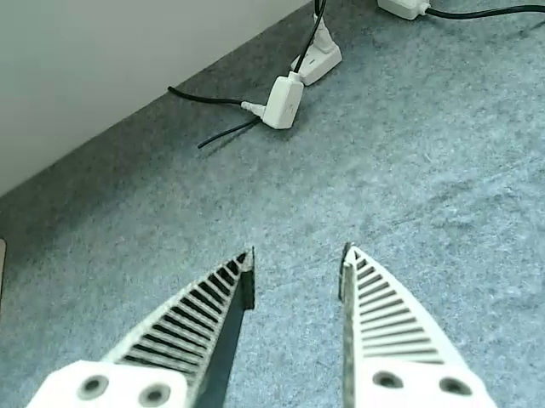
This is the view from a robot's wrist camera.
Prompt: What's the spatial distance between the wall seen at [102, 59] and the spot at [469, 134]?
a. 12.7 cm b. 41.6 cm c. 75.3 cm d. 23.0 cm
Response: b

Prompt: For the spot at [530, 137] and the wall seen at [102, 59], which is farther from the camera?
a. the wall seen at [102, 59] b. the spot at [530, 137]
Response: a

Prompt: Depth estimate for the spot at [38, 109], please.
a. 101.4 cm b. 23.5 cm c. 48.8 cm d. 210.7 cm
Response: c

Prompt: is the spot at [469, 134] closer than 16 cm to the camera
a. No b. Yes
Response: a

Prompt: How far do you reckon the spot at [38, 109] is from the spot at [517, 155]?
a. 53.1 cm b. 32.7 cm
Response: a

Prompt: how far away is the spot at [96, 36] from the camera in this shot
a. 44.9 cm b. 23.8 cm c. 6.7 cm d. 12.7 cm
Response: a

Prompt: How far apart are the spot at [361, 48] and the spot at [486, 138] in real space, point to point?
a. 36.2 cm b. 16.9 cm c. 7.9 cm
Response: b

